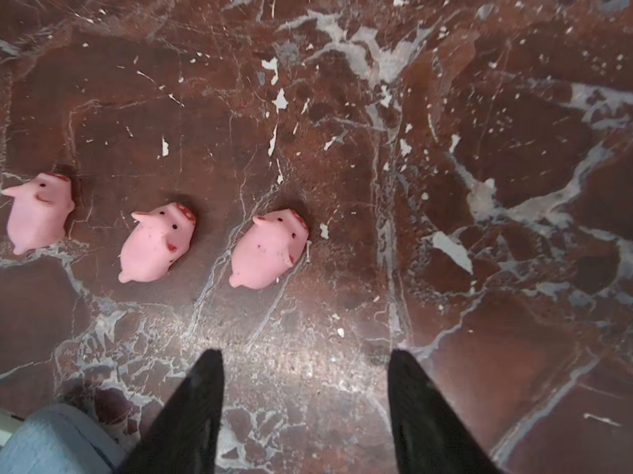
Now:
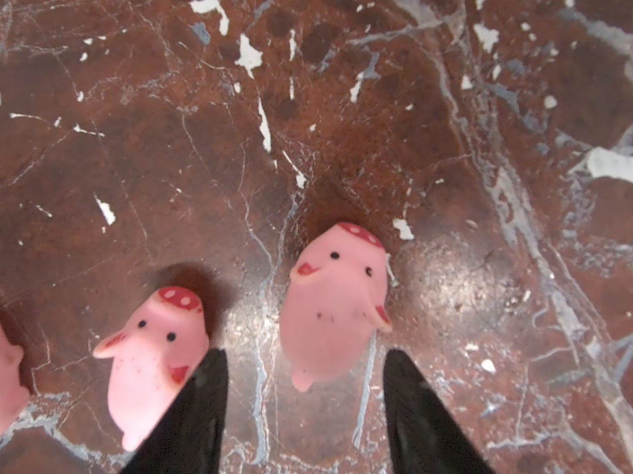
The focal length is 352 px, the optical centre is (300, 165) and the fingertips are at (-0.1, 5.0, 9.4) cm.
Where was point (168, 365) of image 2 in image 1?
[167, 240]
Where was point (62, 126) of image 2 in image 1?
[163, 91]
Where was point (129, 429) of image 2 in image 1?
[128, 269]
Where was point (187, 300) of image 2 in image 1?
[190, 215]
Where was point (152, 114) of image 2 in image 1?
[215, 107]
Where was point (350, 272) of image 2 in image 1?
[284, 231]
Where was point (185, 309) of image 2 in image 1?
[187, 218]
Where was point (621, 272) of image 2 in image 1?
[431, 307]
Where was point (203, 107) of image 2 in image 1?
[244, 116]
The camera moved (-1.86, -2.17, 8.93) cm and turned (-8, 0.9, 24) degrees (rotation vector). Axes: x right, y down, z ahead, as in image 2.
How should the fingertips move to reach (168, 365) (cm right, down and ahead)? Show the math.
In image 1: (167, 240)
Lens distortion: small
Without the rotation = (167, 240) rotated by (8, -0.9, -24) degrees = (196, 239)
Parallax in y = 239 - 365 = -126 px
Pixels from centre = 239 - 165 = 74 px
Depth = (focal length × move down - pixels from centre × move ahead) / parallax = (352 × (-2.17) - 74 × 8.93) / (-126) = (-763.84 - 660.82) / (-126) = -1424.66 / (-126) = 11.3 cm
Right of the camera ≈ -4.2 cm
Down from the camera ≈ 6.0 cm
Offset = (right, down, depth) - fingertips = (-4.2, 6.0, 11.3) - (-0.1, 5.0, 9.4) = (-4.1, 1.0, 1.9) cm
Between the fingers? maybe
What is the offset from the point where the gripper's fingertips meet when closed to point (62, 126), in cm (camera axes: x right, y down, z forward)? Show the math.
In image 1: (163, 91)
Lens distortion: small
Without the rotation = (163, 91) rotated by (8, -0.9, -24) degrees = (124, 105)
Parallax in x = 124 - 62 = 62 px
Pixels from centre = 124 - 300 = -176 px
Depth = (focal length × move right - pixels from centre × move ahead) / parallax = (352 × (-1.86) - (-176) × 8.93) / 62 = (-654.72 - (-1571.68)) / 62 = 916.96 / 62 = 14.8 cm
Right of the camera = (x - centre x) × depth / focal length = (62 - 300) × 14.8 / 352 = -10.0 cm
Down from the camera = (y - centre y) × depth / focal length = (126 - 165) × 14.8 / 352 = -1.6 cm
Offset = (right, down, depth) - fingertips = (-10.0, -1.6, 14.8) - (-0.1, 5.0, 9.4) = (-9.9, -6.6, 5.4) cm
Between the fingers? no
